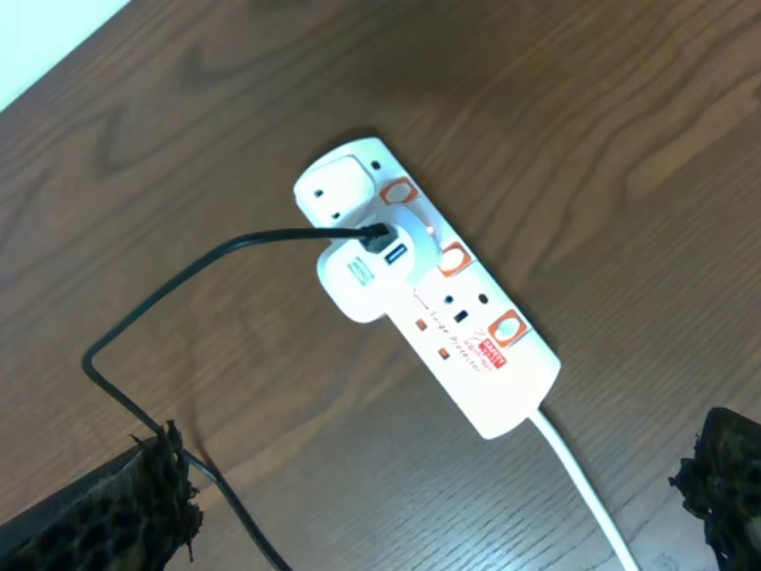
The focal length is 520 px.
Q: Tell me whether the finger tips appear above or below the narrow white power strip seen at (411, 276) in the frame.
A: below
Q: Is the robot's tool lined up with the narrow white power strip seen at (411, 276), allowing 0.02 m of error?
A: no
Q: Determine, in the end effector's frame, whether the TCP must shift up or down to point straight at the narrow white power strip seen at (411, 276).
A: down
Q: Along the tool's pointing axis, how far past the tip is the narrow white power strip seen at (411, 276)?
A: 197 mm
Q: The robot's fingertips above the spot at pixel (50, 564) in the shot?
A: yes
